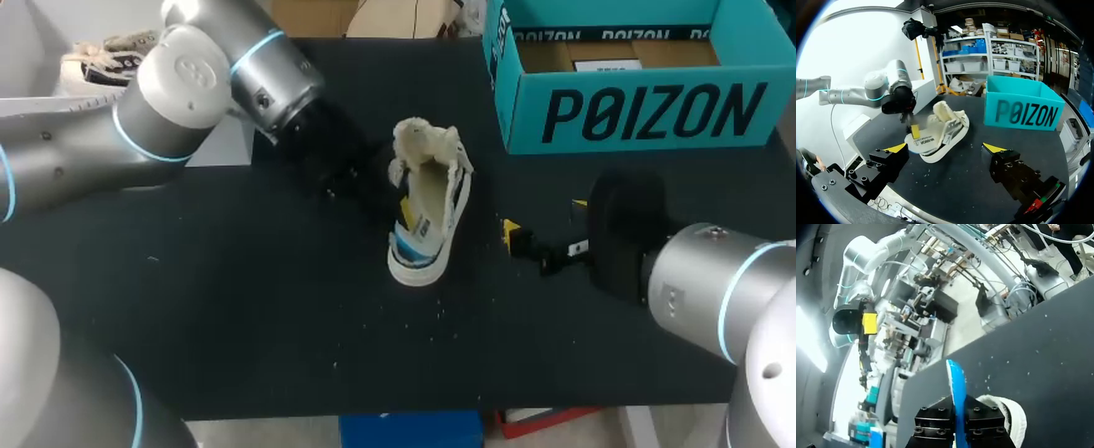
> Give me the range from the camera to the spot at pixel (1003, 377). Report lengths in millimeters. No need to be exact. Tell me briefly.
It's roughly 180 mm from the lens.
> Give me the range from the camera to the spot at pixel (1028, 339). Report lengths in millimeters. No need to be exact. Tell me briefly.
It's roughly 171 mm from the lens.
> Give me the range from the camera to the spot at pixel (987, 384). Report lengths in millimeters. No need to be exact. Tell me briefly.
It's roughly 200 mm from the lens.
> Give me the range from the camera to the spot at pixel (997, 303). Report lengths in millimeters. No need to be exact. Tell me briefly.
It's roughly 951 mm from the lens.
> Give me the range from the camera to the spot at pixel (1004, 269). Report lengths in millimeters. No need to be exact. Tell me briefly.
It's roughly 743 mm from the lens.
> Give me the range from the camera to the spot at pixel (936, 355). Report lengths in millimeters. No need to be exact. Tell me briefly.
It's roughly 2004 mm from the lens.
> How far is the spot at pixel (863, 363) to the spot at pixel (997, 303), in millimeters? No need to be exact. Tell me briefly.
Close to 995 mm.
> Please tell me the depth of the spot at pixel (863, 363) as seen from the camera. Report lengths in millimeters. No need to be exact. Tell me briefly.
Roughly 220 mm from the viewpoint.
